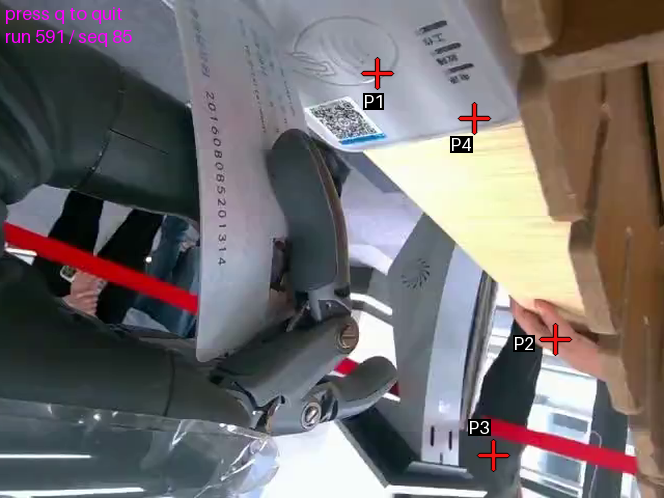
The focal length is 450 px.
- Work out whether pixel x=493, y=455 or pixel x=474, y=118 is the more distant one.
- Pixel x=493, y=455
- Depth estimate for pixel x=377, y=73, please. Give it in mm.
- 137mm
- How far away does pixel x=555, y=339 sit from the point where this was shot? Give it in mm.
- 421mm
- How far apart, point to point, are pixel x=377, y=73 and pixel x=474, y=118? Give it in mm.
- 35mm
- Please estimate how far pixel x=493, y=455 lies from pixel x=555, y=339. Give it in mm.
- 1408mm
